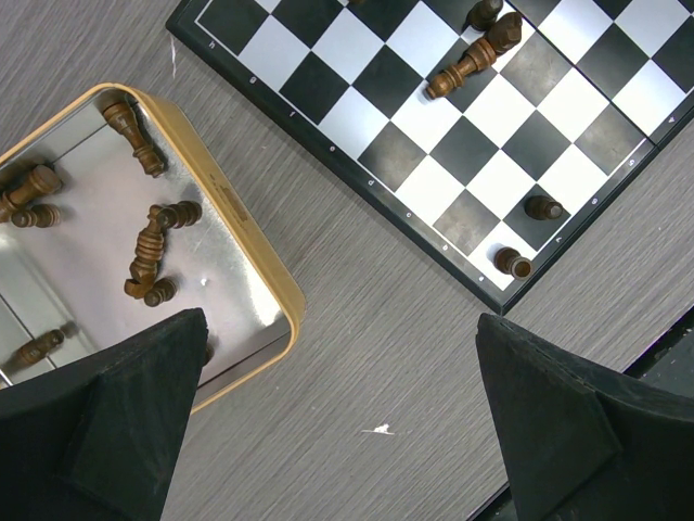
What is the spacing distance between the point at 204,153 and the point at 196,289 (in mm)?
93

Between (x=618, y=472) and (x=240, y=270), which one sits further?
(x=240, y=270)

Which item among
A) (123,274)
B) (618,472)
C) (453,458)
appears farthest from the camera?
(453,458)

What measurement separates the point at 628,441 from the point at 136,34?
1.107 feet

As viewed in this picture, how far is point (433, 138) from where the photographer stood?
0.952 ft

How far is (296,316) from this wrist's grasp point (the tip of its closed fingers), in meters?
0.139

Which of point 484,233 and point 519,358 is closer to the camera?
point 519,358

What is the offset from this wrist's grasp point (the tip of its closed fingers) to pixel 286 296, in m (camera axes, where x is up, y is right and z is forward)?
(-0.004, -0.034, 0.137)

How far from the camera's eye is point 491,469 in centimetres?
35.0

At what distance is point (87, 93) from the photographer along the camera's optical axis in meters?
0.249

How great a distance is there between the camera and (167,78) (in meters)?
0.304

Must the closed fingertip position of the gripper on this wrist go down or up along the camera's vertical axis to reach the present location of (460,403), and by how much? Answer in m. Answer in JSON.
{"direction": "down", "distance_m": 0.085}

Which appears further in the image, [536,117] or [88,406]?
[536,117]

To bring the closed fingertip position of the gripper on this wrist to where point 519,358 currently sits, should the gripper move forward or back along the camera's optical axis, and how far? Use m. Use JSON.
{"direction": "back", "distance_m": 0.039}

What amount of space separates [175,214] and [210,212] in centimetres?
3.4

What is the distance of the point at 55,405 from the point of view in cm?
7.3

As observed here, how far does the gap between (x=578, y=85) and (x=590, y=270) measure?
122 mm

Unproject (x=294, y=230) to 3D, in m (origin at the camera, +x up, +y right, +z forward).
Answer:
(0.020, -0.036, 0.320)

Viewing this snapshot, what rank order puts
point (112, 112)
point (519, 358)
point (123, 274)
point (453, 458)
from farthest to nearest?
1. point (453, 458)
2. point (123, 274)
3. point (112, 112)
4. point (519, 358)

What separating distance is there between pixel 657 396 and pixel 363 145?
0.237m

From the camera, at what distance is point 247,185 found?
1.034 feet

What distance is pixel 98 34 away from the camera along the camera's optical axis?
0.300 meters

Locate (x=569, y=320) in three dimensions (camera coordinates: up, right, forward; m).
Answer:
(-0.042, 0.156, 0.327)

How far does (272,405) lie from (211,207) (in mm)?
150

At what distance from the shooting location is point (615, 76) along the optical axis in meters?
0.280

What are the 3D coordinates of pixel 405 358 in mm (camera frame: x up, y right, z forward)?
(-70, 42, 336)

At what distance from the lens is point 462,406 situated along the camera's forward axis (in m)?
0.341
